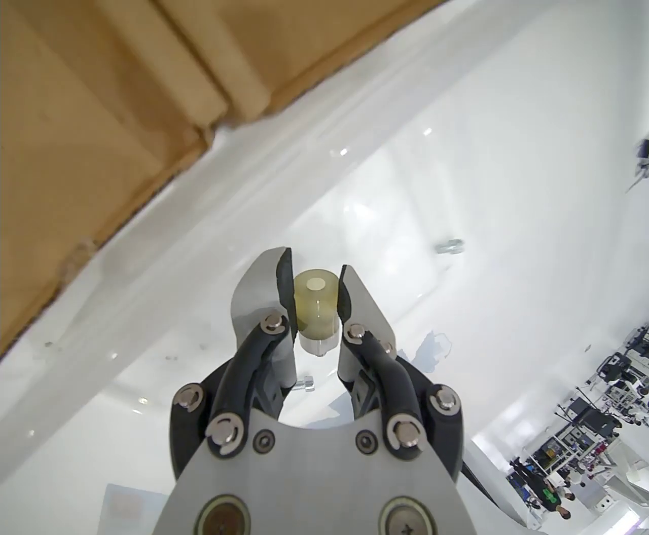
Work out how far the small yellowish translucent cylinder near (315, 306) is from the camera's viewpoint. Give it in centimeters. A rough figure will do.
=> 12 centimeters.
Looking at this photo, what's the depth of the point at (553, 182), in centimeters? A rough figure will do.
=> 22 centimeters.
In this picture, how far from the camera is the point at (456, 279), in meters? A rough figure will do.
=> 0.23 meters.
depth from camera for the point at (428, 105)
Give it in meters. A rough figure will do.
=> 0.14 meters.
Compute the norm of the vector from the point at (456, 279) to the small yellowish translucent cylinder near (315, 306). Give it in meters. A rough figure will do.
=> 0.17 meters.
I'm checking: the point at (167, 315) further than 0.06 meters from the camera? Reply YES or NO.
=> YES.
